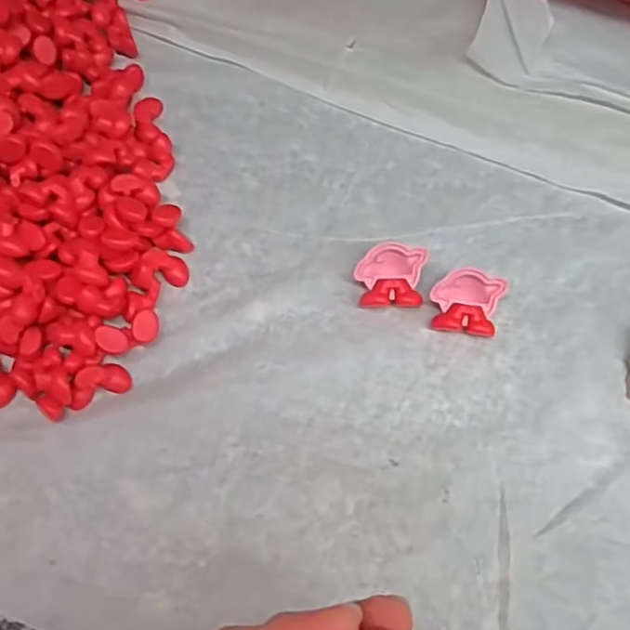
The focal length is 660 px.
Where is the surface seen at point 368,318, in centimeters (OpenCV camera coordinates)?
(2.8, 0.2, 34.8)

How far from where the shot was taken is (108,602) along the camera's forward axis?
0.964ft

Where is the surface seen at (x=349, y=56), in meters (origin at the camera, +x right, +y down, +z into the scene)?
(0.020, -0.152, 0.389)

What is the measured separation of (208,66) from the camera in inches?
16.04

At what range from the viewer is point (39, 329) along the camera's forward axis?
327 mm

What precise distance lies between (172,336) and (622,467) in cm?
23.2

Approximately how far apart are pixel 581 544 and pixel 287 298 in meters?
0.18

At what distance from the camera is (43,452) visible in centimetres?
31.8

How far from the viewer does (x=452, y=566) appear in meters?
0.30

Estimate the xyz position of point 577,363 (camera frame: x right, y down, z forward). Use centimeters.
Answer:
(13.4, 2.5, 34.0)

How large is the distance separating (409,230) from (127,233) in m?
0.15

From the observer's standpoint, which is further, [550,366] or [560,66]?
[560,66]

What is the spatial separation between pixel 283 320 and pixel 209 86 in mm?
159

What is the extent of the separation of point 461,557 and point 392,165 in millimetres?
213

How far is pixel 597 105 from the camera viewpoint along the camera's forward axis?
0.38m

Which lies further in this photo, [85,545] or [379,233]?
[379,233]

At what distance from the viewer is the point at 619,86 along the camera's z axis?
0.38 meters

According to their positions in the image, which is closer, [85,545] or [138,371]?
[85,545]

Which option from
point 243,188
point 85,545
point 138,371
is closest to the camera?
point 85,545

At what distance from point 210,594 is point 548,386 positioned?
19.1 cm

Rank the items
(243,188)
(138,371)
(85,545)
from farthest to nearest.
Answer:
1. (243,188)
2. (138,371)
3. (85,545)

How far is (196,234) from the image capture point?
14.32 inches

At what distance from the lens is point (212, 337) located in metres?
0.34
